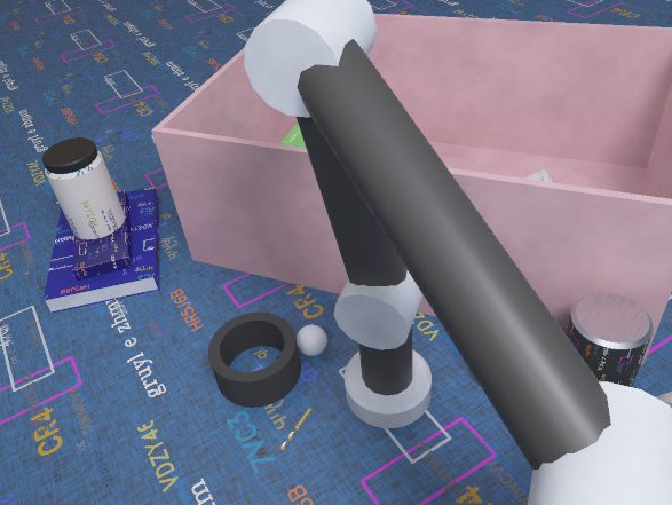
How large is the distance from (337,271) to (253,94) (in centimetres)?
34.2

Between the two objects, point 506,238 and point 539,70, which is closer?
point 506,238

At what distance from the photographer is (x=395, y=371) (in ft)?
2.071

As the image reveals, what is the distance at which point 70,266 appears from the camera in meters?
0.872

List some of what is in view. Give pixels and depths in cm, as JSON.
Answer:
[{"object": "jar", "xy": [84, 188], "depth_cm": 81.6}, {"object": "can", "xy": [610, 336], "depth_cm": 59.9}, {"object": "ball", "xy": [311, 340], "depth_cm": 72.4}]

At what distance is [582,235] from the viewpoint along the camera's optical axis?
621mm

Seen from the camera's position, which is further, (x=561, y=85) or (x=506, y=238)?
(x=561, y=85)

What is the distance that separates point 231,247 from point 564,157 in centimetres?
55.7

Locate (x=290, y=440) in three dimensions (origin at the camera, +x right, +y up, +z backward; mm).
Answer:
(-50, -202, -662)

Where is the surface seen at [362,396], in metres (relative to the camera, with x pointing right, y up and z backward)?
(0.028, -0.154, -0.659)

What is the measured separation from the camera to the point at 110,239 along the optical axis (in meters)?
0.876

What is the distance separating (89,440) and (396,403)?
347 mm

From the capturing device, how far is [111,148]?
1166 millimetres

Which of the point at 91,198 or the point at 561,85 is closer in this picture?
the point at 91,198

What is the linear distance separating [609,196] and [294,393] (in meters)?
0.393

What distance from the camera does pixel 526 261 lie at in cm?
66.9

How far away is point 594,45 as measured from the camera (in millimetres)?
875

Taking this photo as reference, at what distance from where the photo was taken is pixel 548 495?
0.307 meters
